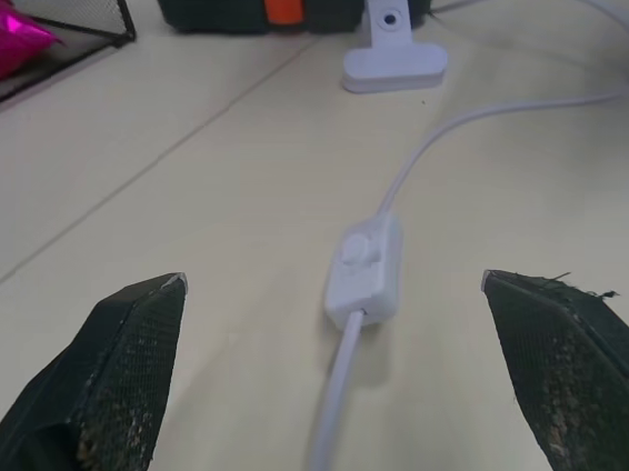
Give me the depth of the switch near (363, 273). Report lengths in inches.
6.4
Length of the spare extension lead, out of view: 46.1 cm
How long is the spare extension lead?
46.1 cm
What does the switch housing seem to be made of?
White plastic
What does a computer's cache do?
It stores frequently used data so it can be accessed more quickly.
what depth is the point at (569, 464) at
Report lengths in inches.
2.8
How far away from the viewer does the point at (567, 451) sit (inches)?
2.9
The point at (388, 452) and the point at (162, 183): how much farther off is the second one (inches)?
4.5
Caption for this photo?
Gripper over a white inline cord switch
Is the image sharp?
No, the image is somewhat soft and blurry.
